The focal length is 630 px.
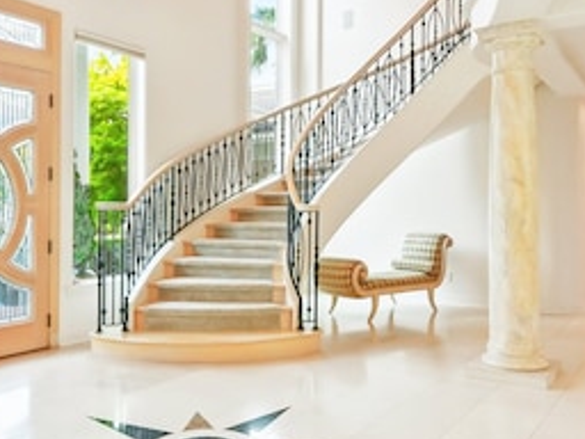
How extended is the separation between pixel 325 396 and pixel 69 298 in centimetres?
283

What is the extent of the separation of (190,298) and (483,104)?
15.0 feet

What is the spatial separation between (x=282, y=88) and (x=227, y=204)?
11.4 ft

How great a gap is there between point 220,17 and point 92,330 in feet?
13.4

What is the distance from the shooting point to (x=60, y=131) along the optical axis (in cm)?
579

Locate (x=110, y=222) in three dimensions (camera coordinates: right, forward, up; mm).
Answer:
(-1837, 6348, -28)

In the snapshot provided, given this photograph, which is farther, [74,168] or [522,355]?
[74,168]

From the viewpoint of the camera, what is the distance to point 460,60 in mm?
6269

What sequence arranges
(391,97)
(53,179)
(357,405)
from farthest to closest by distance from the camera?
1. (391,97)
2. (53,179)
3. (357,405)

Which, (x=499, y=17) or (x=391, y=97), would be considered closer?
(x=499, y=17)

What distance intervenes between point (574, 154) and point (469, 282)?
2.13 meters

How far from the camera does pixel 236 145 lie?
7.81 metres

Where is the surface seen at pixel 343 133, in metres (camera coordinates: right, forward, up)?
(0.59, 7.26, 1.00)

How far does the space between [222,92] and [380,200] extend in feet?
9.63

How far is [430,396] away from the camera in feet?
14.2

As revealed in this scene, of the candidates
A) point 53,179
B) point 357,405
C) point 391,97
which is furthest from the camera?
point 391,97

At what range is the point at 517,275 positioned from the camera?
15.5 feet

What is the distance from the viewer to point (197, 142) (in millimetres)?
7481

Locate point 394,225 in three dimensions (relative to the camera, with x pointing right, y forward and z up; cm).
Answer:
(148, 919, -7)

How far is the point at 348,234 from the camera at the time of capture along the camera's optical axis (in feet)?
31.4

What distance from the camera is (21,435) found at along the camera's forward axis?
3564 millimetres

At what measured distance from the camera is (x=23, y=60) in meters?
5.47

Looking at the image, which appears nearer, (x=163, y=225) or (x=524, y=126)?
(x=524, y=126)
